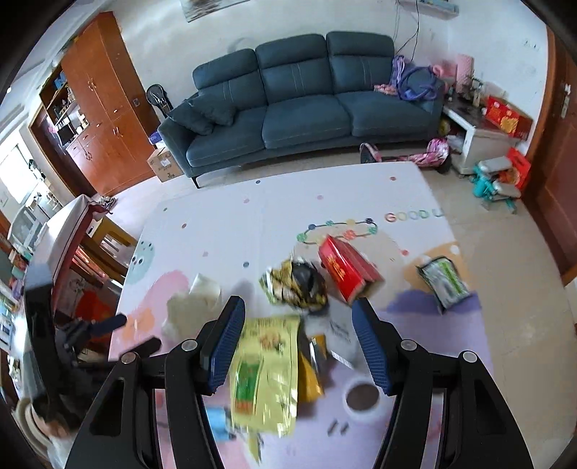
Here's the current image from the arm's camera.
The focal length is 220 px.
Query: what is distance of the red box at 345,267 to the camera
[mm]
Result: ~319 millimeters
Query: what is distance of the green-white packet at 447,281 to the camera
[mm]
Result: ~301 millimeters
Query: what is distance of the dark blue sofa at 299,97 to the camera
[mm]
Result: ~1621 millimeters
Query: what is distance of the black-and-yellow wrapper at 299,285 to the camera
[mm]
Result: ~290 millimeters
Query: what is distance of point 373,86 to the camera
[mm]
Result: ~1546 millimeters
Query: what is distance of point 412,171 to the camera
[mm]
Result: ~461 millimeters
